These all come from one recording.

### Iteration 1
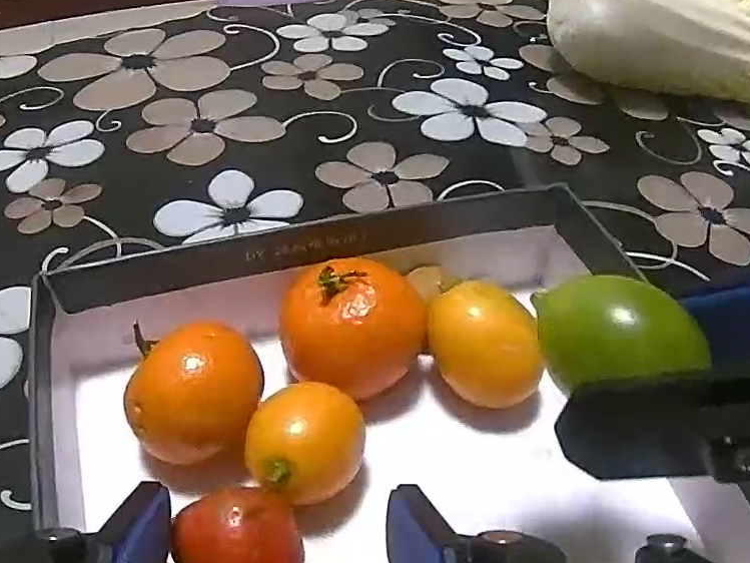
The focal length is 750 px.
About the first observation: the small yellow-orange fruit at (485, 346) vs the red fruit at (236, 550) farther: small yellow-orange fruit

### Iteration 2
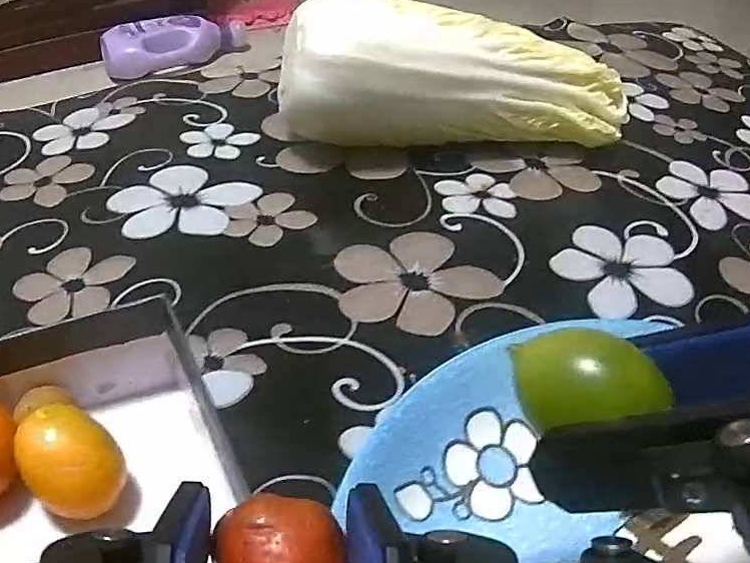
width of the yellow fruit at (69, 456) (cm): 4.0
